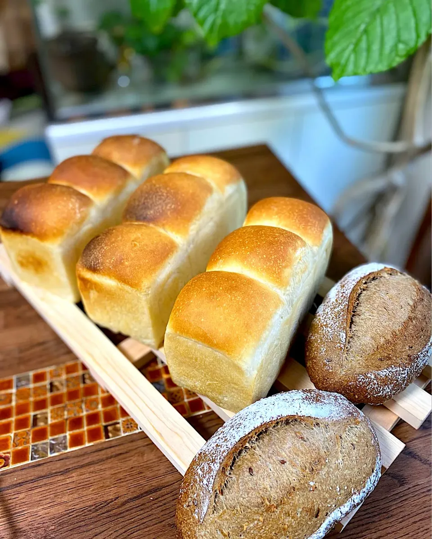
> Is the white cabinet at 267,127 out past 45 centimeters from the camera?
yep
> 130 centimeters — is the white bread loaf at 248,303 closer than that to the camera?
yep
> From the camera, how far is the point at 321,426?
47.1 centimeters
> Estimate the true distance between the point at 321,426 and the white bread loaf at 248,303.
11.8 centimeters
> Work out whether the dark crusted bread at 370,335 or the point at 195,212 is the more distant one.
the point at 195,212
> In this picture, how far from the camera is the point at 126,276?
56.2 centimeters
